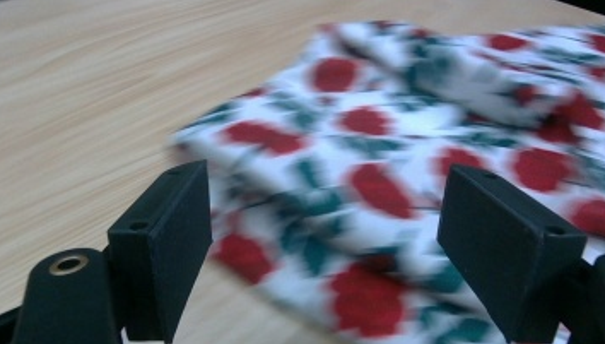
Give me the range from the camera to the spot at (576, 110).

20.6 cm

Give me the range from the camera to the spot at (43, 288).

6.4 cm

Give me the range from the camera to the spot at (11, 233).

15.8 cm

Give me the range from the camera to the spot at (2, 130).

20.3 cm

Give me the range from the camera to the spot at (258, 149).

16.8 cm

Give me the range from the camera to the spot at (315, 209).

15.3 cm

